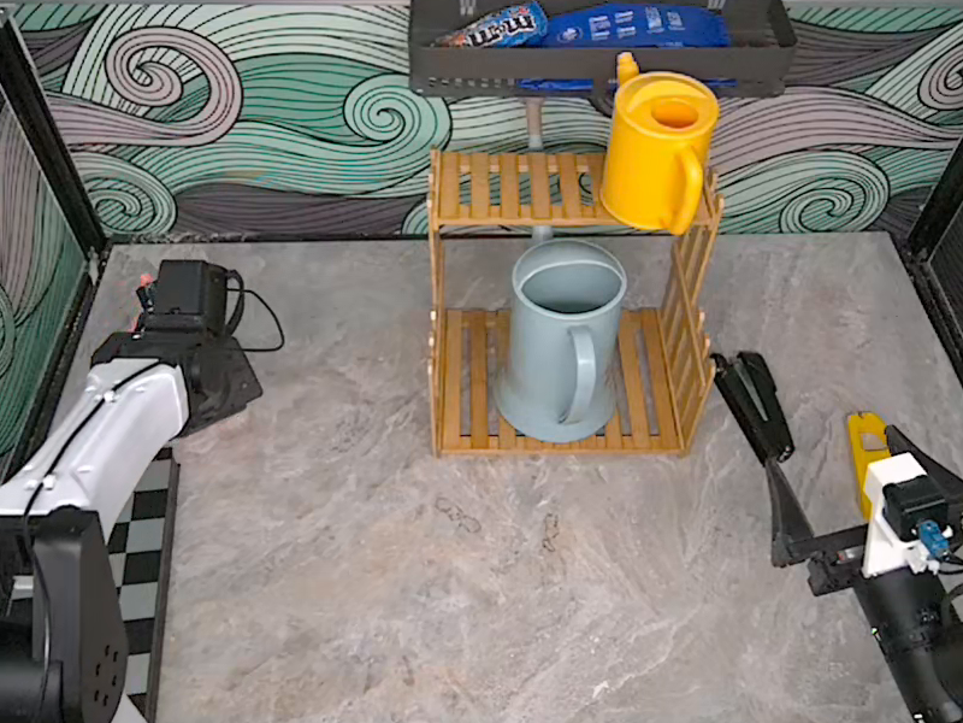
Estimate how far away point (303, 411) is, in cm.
106.2
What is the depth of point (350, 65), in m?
1.080
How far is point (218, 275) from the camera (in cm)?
76.2
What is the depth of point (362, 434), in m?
1.031
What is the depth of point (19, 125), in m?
1.092
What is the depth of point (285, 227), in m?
1.253
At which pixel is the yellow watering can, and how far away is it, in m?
(651, 178), 0.792 m
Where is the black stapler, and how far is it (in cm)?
(749, 388), 105.4 cm
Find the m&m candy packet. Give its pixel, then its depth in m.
(524, 27), 0.932 m
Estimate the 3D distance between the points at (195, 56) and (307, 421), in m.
0.463
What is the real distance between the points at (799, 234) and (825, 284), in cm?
10.9
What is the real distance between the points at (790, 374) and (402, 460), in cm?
49.2
